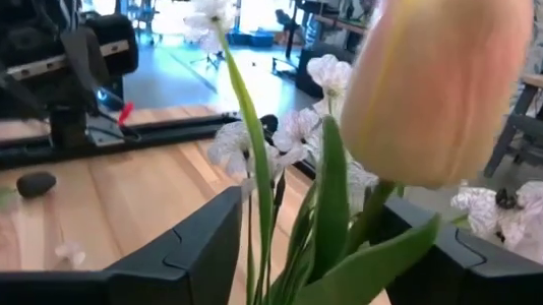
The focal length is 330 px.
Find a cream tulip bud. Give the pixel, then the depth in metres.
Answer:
(434, 79), 0.060 metres

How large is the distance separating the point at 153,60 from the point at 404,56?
4.475 metres

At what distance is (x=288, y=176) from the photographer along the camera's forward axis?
0.630 m

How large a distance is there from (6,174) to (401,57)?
62.7cm

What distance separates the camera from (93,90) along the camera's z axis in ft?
0.911

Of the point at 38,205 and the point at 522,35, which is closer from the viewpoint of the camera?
the point at 522,35

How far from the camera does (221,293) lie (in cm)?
8.0

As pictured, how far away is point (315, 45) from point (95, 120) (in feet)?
11.279

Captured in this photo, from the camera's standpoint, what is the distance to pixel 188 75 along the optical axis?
12.533ft

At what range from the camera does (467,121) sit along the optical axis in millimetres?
62

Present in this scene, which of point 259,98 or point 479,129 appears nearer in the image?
point 479,129

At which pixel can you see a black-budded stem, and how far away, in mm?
(35,183), 471 mm

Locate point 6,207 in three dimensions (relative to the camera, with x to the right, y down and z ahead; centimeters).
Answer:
(-35.8, 7.5, 45.3)

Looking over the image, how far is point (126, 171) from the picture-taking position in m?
0.567

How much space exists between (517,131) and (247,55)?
3459mm

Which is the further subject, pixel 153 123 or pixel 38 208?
pixel 153 123

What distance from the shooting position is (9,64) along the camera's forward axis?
29.2cm

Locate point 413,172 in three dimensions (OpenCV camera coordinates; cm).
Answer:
(2.9, 0.4, 6.7)

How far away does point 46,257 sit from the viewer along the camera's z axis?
392 mm
